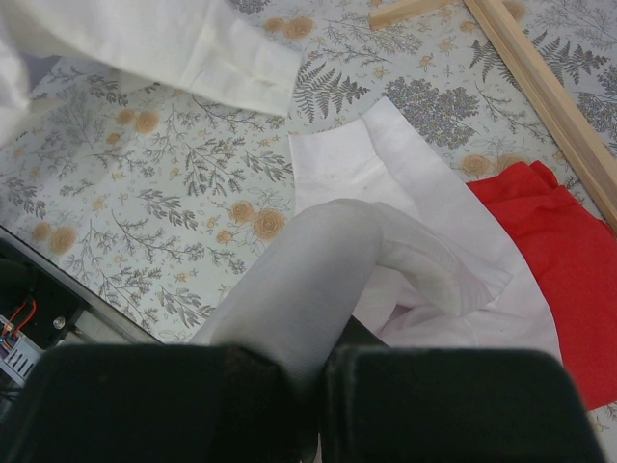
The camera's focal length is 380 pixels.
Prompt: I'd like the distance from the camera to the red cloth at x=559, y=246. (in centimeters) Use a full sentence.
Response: From the lens, the red cloth at x=559, y=246 is about 36.5cm away.

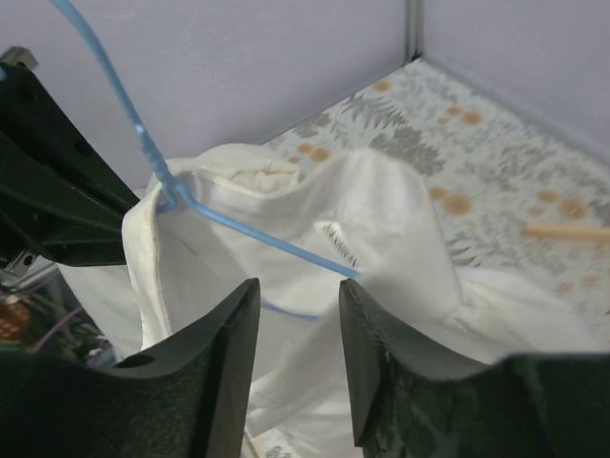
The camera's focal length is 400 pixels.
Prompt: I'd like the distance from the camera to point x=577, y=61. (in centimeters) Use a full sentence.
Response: From the lens, point x=577, y=61 is about 64.4cm away.

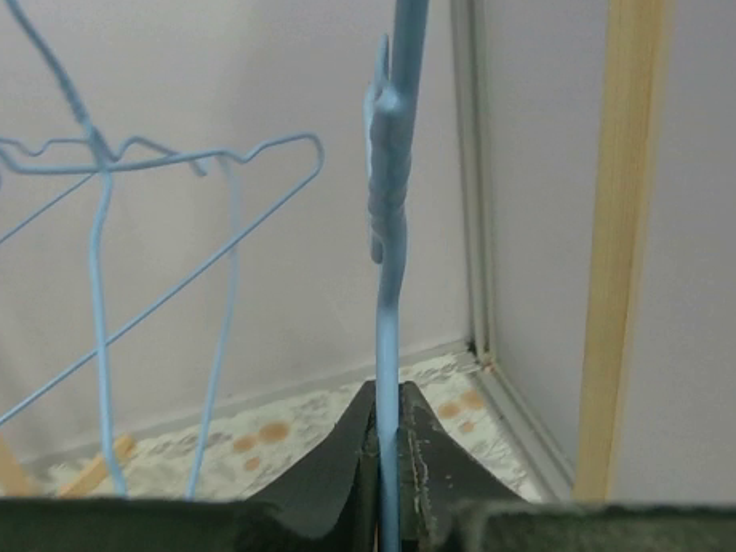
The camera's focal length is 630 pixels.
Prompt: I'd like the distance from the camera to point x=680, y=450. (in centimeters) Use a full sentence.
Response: From the lens, point x=680, y=450 is about 49.9cm away.

